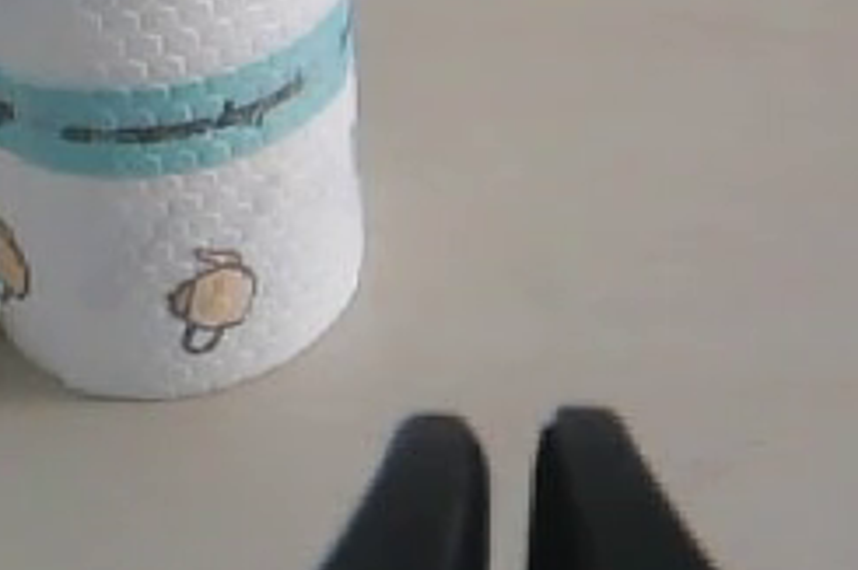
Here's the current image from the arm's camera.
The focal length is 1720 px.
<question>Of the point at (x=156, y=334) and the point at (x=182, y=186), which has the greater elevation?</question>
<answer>point at (x=182, y=186)</answer>
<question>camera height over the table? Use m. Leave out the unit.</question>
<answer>0.267</answer>
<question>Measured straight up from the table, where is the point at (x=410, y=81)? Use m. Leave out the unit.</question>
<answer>0.000</answer>
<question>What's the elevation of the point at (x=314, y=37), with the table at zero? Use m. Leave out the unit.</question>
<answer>0.078</answer>
